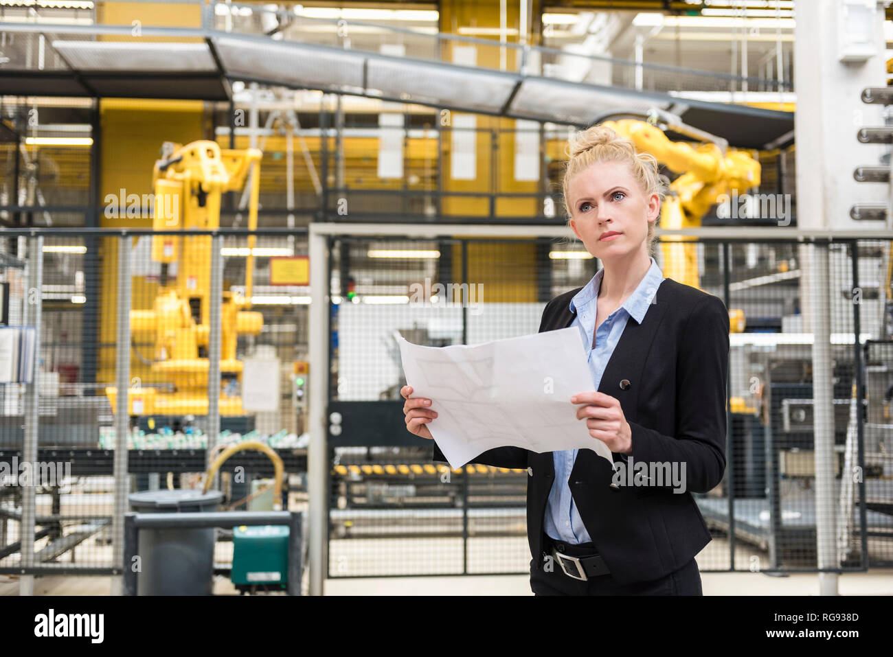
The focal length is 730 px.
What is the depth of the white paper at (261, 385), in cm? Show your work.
Edges: (261, 359), (261, 411)
Actual span ≈ 33.8 cm
Span in pixels = 411 - 359 = 52 px
Distance = focal length · actual span / span in pixels = 730 · 33.8 / 52 = 474.5 cm
